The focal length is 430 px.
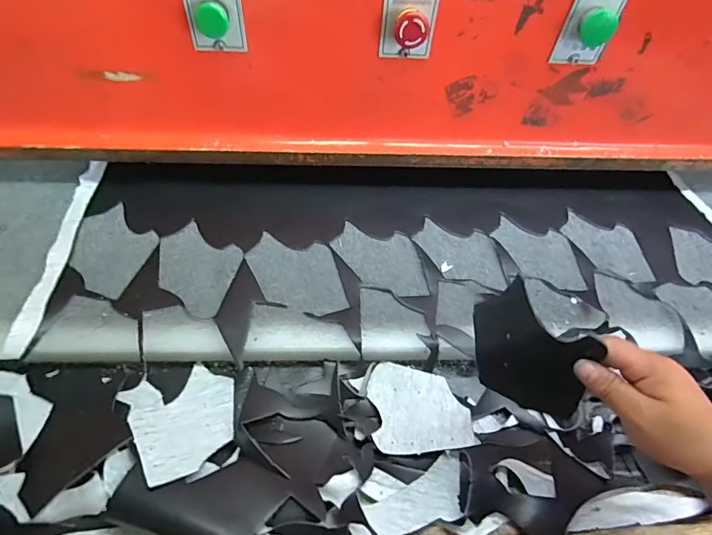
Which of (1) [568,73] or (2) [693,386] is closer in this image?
(2) [693,386]

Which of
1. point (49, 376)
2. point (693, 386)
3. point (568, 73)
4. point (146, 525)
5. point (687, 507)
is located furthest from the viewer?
point (568, 73)

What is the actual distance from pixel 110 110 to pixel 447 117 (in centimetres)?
43.5

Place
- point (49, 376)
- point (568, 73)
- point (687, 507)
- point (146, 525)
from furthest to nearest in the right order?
point (568, 73) → point (49, 376) → point (687, 507) → point (146, 525)

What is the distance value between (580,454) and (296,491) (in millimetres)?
301

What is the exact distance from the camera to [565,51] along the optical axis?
0.52 meters

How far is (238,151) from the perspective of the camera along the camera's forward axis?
591mm

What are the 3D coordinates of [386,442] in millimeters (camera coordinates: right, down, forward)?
(32, 185, 454)

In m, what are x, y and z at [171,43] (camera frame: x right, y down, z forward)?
(-0.209, -0.254, 0.487)

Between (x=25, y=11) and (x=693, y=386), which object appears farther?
(x=25, y=11)

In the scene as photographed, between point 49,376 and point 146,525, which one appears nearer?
point 146,525

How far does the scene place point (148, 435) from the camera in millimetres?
434

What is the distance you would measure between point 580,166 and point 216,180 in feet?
1.80

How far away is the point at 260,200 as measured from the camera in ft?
2.23

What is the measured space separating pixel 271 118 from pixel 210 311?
0.26 m

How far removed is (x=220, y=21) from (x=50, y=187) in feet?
1.17

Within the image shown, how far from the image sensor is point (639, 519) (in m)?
0.43

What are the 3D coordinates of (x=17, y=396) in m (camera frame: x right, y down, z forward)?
(-0.366, 0.140, 0.465)

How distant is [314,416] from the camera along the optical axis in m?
0.48

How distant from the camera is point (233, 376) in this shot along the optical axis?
0.50 metres

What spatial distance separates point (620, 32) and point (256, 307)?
538mm

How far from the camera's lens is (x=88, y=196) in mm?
597

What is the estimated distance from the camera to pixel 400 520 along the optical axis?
1.331 feet
